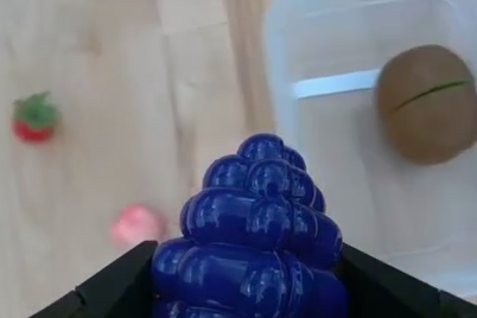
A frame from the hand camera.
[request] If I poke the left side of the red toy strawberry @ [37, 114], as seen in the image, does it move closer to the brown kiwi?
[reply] yes
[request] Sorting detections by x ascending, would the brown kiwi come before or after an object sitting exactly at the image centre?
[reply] after
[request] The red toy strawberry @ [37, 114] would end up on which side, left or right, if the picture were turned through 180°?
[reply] right
